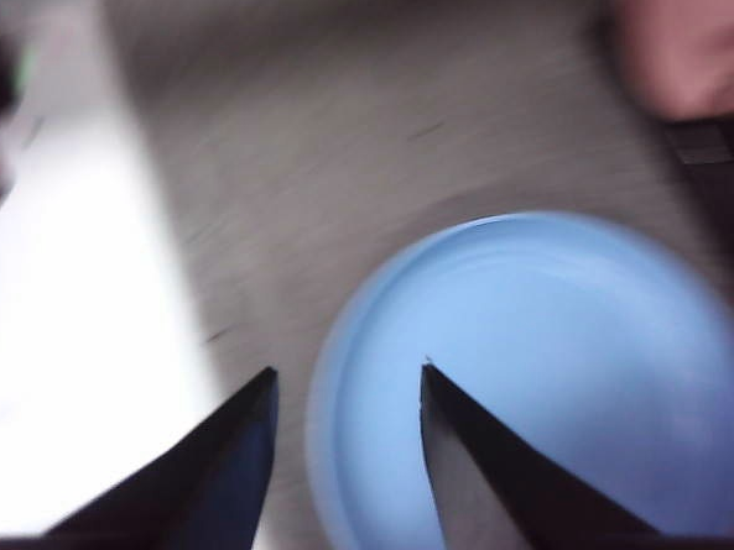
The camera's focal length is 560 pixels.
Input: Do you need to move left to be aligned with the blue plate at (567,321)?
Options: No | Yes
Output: No
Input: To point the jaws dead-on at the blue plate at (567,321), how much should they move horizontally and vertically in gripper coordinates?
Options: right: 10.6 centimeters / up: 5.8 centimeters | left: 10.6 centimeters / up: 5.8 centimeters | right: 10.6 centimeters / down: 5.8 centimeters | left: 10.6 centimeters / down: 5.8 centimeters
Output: right: 10.6 centimeters / down: 5.8 centimeters
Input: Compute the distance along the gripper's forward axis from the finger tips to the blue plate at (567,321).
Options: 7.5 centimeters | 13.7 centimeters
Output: 13.7 centimeters
